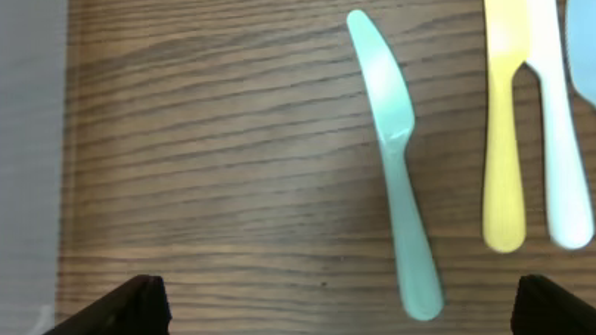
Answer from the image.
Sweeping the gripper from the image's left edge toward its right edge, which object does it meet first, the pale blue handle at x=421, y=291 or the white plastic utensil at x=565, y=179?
The pale blue handle.
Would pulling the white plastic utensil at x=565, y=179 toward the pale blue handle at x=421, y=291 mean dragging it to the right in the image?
No.
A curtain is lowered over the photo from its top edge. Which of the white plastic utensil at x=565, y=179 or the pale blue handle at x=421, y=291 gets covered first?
The white plastic utensil.
